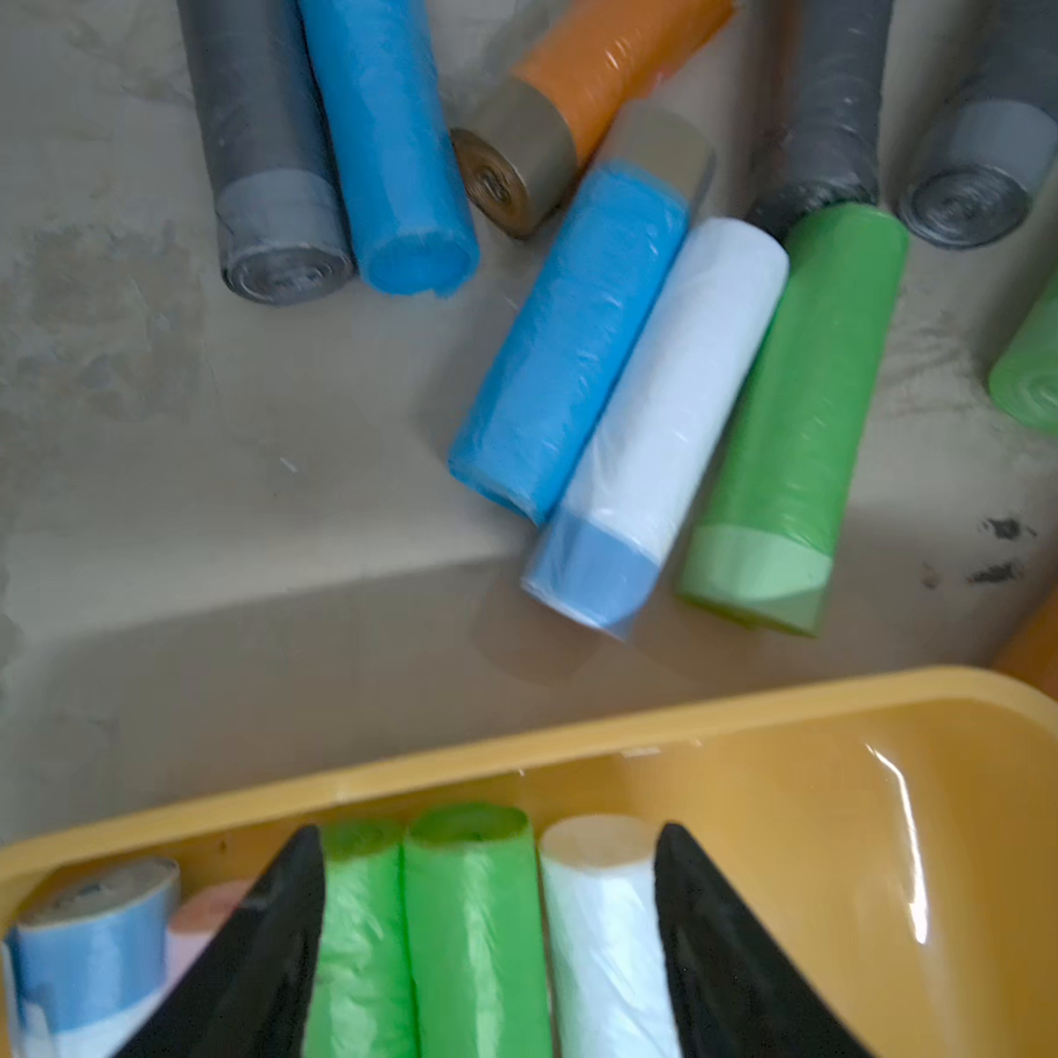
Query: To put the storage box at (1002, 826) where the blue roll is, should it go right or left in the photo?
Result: Left
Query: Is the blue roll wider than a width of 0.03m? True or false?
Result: True
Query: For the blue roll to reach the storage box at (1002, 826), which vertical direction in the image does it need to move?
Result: Down
